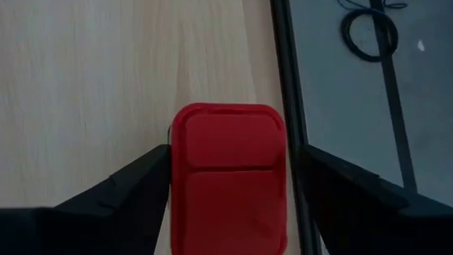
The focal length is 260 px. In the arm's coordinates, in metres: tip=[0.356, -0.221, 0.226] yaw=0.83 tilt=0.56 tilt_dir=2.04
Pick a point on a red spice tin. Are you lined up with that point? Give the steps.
Red spice tin: at (227, 175)
Where the gripper would land: (235, 154)
Gap right in the picture ≈ -0.005 m
Gap up in the picture ≈ -0.008 m
Picture right, in the arm's axes = (cos(yaw), sin(yaw)) = (cos(0.83), sin(0.83)) = (0.675, 0.738)
Picture up, in the arm's axes = (-sin(yaw), cos(yaw)) = (-0.738, 0.675)
Move = gap right × picture right + gap up × picture up = -0.005 × (0.675, 0.738) + (-0.008) × (-0.738, 0.675) = (0.003, -0.009) m
Goal = tip + move = (0.356, -0.221) + (0.003, -0.009) = (0.359, -0.230) m
Distance to move = √(0.003² + (-0.009)²) = 0.009 m
Lined up (within 0.02 m)? 0.009 < 0.02, so yes
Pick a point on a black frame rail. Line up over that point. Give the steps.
Black frame rail: at (292, 85)
Where the gripper would land: (235, 154)
Gap right in the picture ≈ 0.139 m
Gap up in the picture ≈ 0.085 m
Picture right, in the arm's axes = (cos(yaw), sin(yaw)) = (cos(0.83), sin(0.83)) = (0.675, 0.738)
Picture up, in the arm's axes = (-sin(yaw), cos(yaw)) = (-0.738, 0.675)
Move = gap right × picture right + gap up × picture up = 0.139 × (0.675, 0.738) + 0.085 × (-0.738, 0.675) = (0.031, 0.160) m
Goal = tip + move = (0.356, -0.221) + (0.031, 0.160) = (0.387, -0.061) m
Distance to move = √(0.031² + 0.160²) = 0.163 m
Lined up already (within 0.02 m)? 0.163 ≥ 0.02, so no
